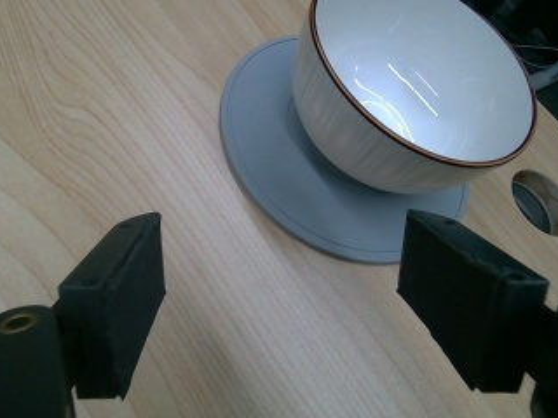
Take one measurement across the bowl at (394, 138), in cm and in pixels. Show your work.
True size ~ 11.6 cm
Edge pixels: (293, 96), (534, 96)
Size in pixels = 534 - 293 = 241 px
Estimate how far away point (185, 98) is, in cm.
21.0
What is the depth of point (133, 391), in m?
0.145
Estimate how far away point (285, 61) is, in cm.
23.8
